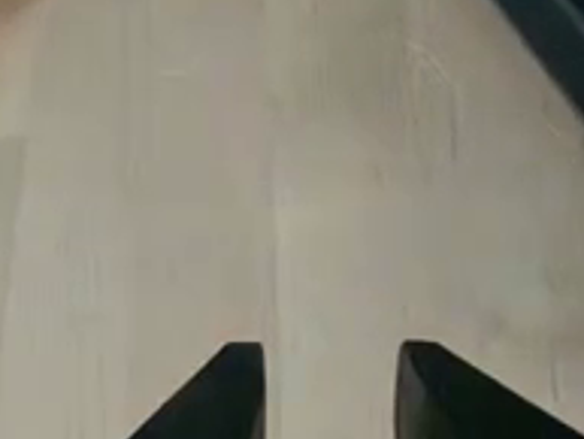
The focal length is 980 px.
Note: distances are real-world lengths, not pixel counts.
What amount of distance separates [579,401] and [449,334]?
0.122ft

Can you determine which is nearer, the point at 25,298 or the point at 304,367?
the point at 304,367

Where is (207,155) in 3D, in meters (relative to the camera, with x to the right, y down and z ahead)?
(-0.028, -0.021, 0.322)

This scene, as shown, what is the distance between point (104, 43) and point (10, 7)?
2.12 inches

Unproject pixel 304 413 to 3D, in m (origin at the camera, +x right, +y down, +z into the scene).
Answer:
(0.003, 0.053, 0.267)

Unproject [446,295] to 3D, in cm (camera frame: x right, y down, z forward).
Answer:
(4.2, 2.1, 27.4)

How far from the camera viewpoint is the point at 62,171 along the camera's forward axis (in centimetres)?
33.6

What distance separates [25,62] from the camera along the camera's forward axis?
1.214 feet

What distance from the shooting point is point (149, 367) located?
0.939 ft

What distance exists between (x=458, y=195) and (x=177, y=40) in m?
0.124

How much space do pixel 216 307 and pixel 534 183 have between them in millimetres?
98

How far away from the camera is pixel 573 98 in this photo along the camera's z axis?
29.2cm

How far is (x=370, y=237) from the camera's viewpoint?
0.951ft

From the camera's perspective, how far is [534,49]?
1.005 feet

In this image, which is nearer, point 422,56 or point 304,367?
point 304,367

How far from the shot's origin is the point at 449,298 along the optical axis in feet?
0.896

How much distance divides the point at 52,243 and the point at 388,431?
0.131 metres

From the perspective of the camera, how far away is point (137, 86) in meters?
0.347

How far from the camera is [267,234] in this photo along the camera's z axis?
300 mm

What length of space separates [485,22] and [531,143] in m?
0.050
